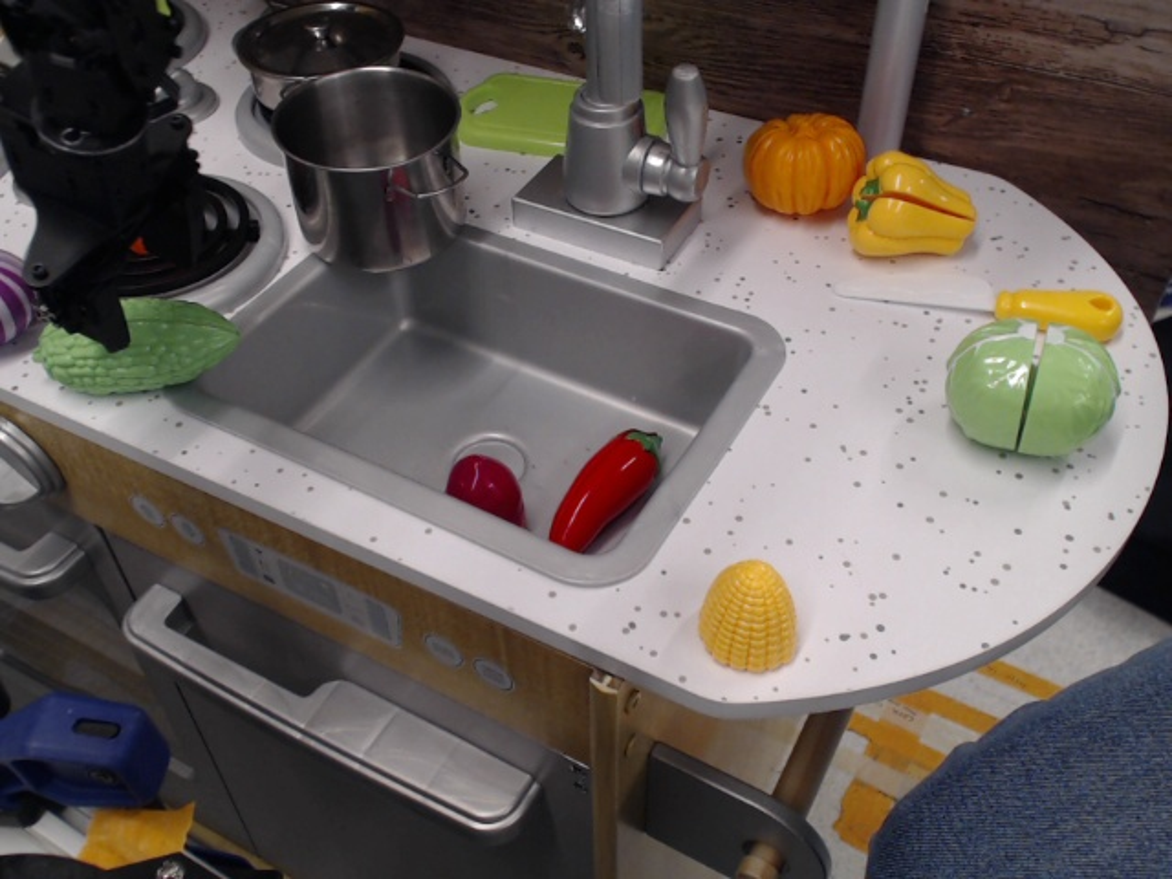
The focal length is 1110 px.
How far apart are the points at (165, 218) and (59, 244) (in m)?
0.07
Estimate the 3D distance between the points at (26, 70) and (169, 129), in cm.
6.3
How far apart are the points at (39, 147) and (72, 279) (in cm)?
5.0
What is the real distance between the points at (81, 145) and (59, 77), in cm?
2.5
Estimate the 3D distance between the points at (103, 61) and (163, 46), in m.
0.03
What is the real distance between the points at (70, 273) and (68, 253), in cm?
1.1
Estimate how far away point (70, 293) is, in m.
0.44
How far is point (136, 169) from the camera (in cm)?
43.1
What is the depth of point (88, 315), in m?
0.45
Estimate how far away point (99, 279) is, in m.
0.44
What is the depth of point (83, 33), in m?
0.38
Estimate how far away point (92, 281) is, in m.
0.44
